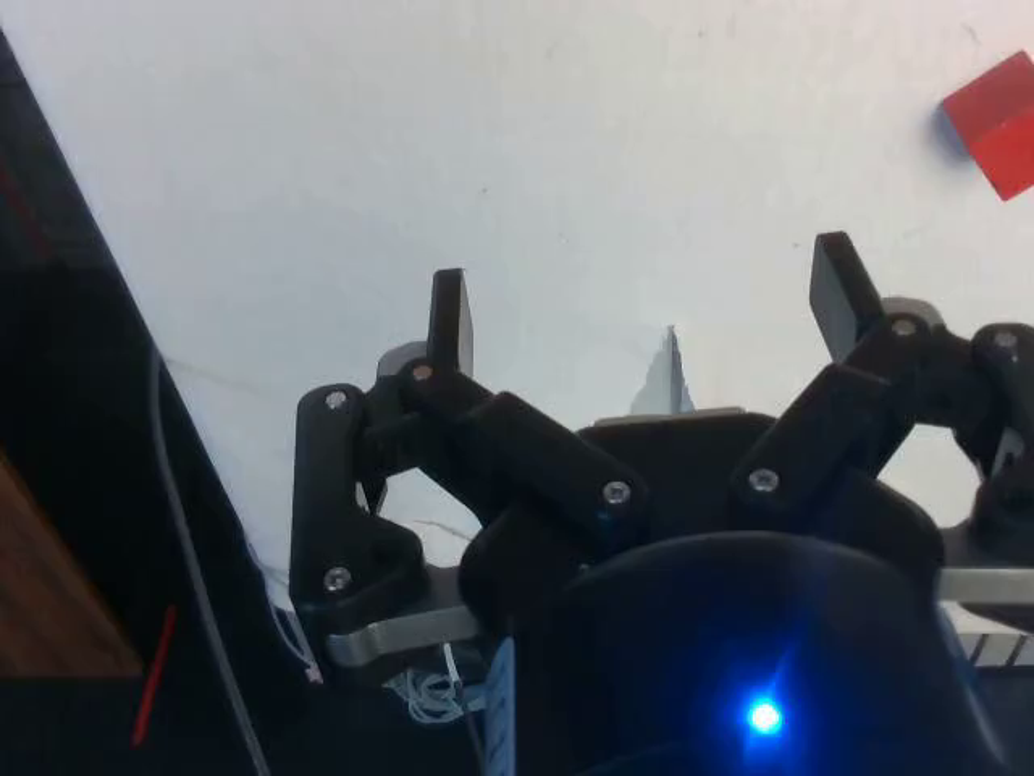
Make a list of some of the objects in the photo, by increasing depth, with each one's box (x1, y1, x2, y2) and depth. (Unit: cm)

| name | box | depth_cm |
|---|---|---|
| red cube | [944, 52, 1034, 200] | 53.2 |
| brown wooden board | [0, 456, 141, 677] | 105.7 |
| red stick | [132, 605, 176, 749] | 116.2 |

